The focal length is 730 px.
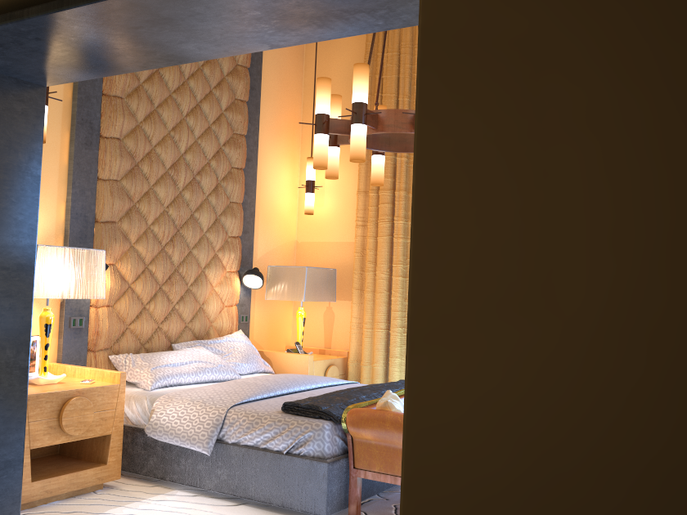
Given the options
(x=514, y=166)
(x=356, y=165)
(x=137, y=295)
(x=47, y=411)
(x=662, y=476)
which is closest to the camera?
(x=662, y=476)

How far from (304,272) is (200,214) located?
99 cm

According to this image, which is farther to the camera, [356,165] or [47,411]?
[356,165]

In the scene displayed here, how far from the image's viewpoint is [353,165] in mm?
6761

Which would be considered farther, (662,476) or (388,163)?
(388,163)

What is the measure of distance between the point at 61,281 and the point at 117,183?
116 cm

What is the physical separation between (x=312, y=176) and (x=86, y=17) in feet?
14.3

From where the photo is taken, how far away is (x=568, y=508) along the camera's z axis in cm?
88

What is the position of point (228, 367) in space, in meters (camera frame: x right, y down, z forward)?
(-0.84, 0.81, 5.36)

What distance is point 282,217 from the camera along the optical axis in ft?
22.6

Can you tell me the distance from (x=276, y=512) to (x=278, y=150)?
3696 mm

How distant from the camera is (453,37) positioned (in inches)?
39.5

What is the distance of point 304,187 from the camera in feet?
22.3

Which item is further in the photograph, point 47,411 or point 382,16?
point 47,411

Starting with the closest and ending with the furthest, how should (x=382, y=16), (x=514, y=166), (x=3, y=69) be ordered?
(x=514, y=166) → (x=382, y=16) → (x=3, y=69)

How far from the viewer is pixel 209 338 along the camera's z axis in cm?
592

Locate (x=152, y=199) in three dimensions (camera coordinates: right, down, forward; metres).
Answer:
(-1.40, -0.42, 5.38)

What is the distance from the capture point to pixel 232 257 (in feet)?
20.1

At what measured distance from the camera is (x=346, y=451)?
4034 millimetres

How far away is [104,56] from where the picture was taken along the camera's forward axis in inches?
111

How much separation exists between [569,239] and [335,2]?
4.91 feet

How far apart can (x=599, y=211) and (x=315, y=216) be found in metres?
6.11

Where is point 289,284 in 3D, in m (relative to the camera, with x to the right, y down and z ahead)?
(-0.46, 0.23, 6.22)
